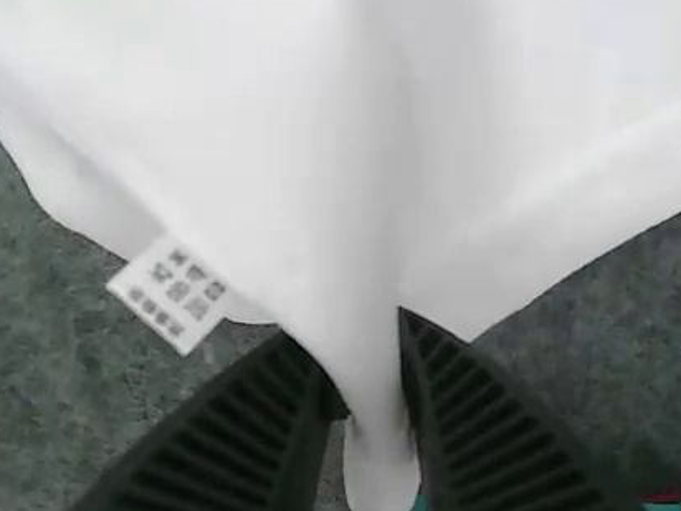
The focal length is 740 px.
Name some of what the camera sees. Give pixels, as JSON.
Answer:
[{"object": "small label", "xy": [176, 293]}, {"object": "white shirt", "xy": [382, 55]}]

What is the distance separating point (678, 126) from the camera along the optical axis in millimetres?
142

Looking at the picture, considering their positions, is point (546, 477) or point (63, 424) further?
point (63, 424)

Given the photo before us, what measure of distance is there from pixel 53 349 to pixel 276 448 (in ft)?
0.399

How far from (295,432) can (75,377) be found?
122mm

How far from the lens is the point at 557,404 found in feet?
0.641

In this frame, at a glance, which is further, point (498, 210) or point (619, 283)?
point (619, 283)

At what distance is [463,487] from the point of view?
91 mm

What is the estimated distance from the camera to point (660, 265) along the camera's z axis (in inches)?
6.77

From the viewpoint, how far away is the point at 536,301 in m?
0.181

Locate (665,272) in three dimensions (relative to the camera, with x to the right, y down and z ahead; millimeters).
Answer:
(78, 4, 173)

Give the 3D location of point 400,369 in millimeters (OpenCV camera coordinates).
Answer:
(10, 19, 125)

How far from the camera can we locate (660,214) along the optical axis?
0.153 m

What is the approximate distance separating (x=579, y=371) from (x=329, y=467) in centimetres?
7.4

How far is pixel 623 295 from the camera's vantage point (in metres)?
0.177

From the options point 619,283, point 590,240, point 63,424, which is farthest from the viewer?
point 63,424

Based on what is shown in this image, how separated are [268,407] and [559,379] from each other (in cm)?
11.0

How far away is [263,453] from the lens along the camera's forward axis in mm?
97
